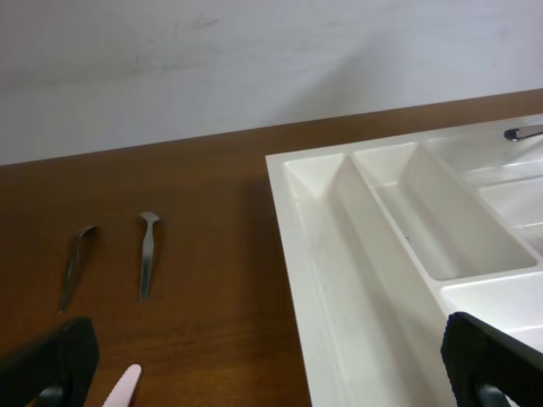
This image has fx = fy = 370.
Input: Who is nearer to the camera, pixel 385,210 or pixel 307,173?
Output: pixel 385,210
Input: Now determine: pixel 165,26 or pixel 275,366, which is farther from the camera?
Output: pixel 165,26
Input: In the actual world, pixel 307,173 is how far from pixel 444,215? (Unit: cm)
Output: 14.6
Input: Along the viewing direction, how far away is pixel 15,22? (Unit: cm)
Output: 48.9
Input: From the camera, how far is pixel 444,215? (Unit: cm)
Output: 36.8
Input: what depth is pixel 62,354 at
(Unit: cm)
Output: 8.0
